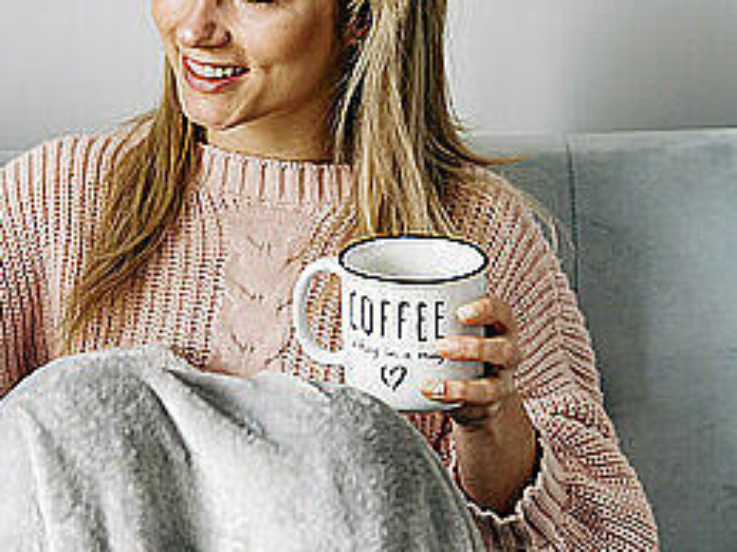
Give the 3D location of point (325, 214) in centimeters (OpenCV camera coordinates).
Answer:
(-3, -5, 162)

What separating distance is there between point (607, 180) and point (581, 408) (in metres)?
0.30

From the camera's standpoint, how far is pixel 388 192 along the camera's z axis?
161 cm

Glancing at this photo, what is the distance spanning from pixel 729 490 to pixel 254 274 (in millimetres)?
476

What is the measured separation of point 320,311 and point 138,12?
488 mm

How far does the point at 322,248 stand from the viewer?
1.61 metres

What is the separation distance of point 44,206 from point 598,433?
46 centimetres

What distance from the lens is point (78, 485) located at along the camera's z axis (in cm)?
108

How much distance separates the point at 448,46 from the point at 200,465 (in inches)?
38.2

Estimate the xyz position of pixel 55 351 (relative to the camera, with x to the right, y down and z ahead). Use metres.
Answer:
(-0.24, 0.06, 1.60)

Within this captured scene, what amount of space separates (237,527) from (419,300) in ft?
0.76

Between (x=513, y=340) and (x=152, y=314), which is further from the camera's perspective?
(x=152, y=314)

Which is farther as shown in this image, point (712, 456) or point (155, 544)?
point (712, 456)

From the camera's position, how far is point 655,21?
2.05 metres

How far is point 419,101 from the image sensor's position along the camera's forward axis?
63.9 inches

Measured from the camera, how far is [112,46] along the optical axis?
1.96m

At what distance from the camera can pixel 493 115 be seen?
2017 millimetres

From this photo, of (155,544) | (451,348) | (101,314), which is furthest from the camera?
(101,314)

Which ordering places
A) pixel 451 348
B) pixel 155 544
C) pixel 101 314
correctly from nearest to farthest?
1. pixel 155 544
2. pixel 451 348
3. pixel 101 314

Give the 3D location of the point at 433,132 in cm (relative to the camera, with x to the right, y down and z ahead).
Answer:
(5, -11, 166)

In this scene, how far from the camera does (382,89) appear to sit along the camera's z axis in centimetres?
159

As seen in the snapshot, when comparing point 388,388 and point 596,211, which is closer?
point 388,388

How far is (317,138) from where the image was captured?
1.64 metres
